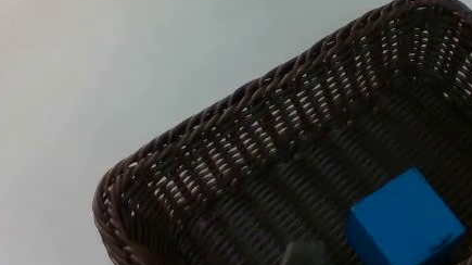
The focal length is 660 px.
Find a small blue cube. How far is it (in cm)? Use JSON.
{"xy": [404, 231], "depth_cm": 38.6}
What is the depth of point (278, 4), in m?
0.580
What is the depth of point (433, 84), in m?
0.511
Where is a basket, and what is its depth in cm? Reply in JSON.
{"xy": [420, 85], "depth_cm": 51.4}
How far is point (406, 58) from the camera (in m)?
0.510
